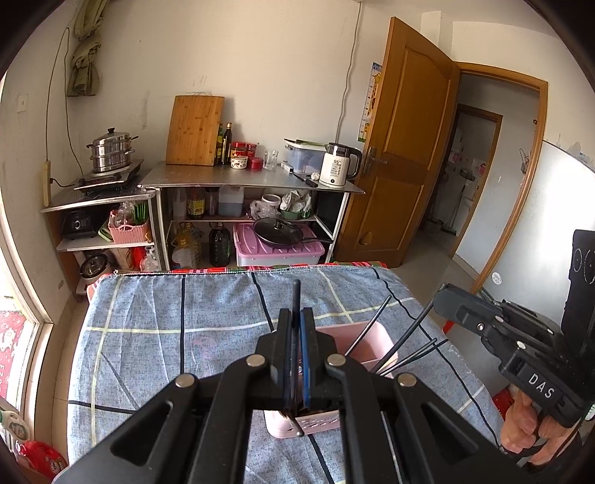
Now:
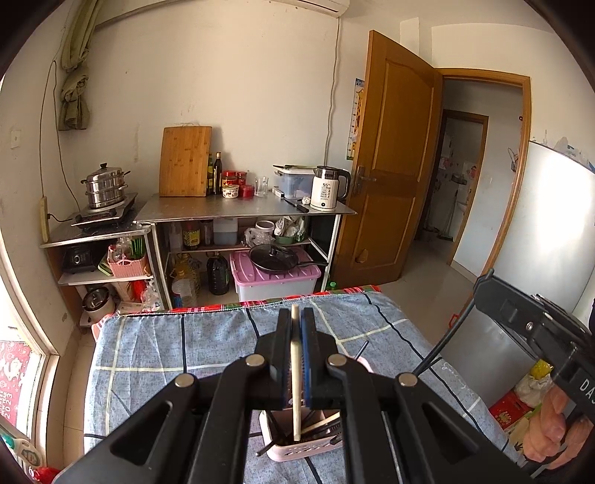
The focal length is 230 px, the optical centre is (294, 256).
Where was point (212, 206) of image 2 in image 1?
[219, 175]
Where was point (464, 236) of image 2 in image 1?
[468, 231]
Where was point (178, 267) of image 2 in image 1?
[180, 237]
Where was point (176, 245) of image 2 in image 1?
[180, 213]
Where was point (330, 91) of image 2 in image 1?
[346, 71]
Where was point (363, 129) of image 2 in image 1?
[377, 111]
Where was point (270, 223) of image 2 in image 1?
[277, 197]
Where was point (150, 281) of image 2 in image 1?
[150, 249]
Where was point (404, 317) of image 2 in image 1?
[411, 295]
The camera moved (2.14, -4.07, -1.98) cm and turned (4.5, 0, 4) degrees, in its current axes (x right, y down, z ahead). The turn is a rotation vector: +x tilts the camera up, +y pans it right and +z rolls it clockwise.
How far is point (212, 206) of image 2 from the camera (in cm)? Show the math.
Match in image 1: (219, 175)
Lens distortion: too large to triangulate
Estimated depth ~ 112.9 cm
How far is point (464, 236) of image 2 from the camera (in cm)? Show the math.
Match in image 1: (468, 231)
Lens distortion: too large to triangulate
Estimated depth ~ 224.8 cm
